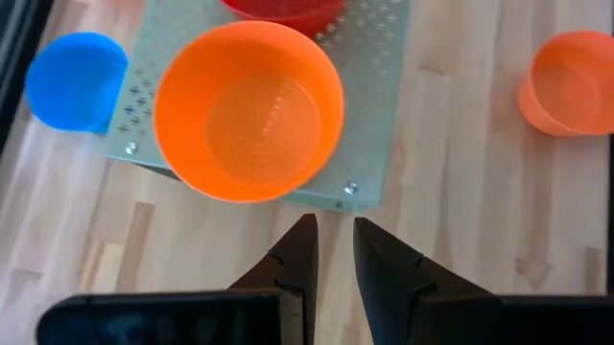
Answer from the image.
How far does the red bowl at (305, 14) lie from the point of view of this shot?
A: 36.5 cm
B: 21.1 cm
B
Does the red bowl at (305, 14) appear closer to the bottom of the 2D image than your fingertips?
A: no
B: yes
A
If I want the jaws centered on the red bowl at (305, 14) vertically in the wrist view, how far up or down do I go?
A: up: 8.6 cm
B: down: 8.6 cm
A
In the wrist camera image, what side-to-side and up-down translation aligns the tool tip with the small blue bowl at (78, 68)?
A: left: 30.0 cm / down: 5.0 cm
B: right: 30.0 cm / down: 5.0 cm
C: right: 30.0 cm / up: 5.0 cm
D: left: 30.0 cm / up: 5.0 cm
D
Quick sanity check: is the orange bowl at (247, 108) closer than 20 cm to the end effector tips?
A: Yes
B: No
A
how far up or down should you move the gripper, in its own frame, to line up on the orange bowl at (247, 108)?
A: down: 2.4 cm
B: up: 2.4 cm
B
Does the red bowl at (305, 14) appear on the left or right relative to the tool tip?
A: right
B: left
B
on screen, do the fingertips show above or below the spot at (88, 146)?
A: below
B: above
A
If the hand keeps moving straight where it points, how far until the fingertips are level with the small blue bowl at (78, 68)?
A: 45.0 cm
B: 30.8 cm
B
